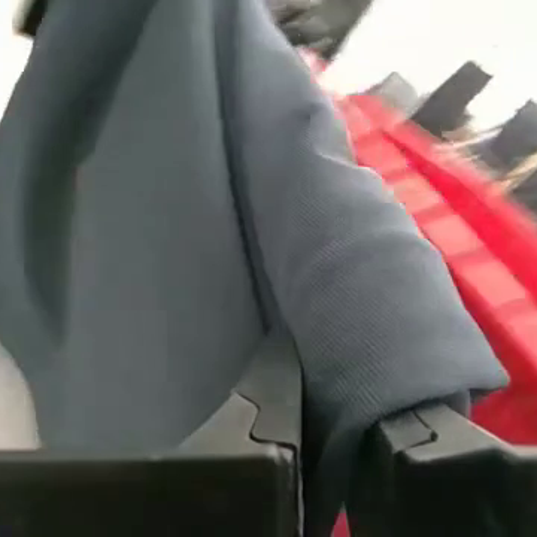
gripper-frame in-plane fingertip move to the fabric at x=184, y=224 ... 31 millimetres left, 23 millimetres up
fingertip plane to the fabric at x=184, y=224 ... 24 millimetres
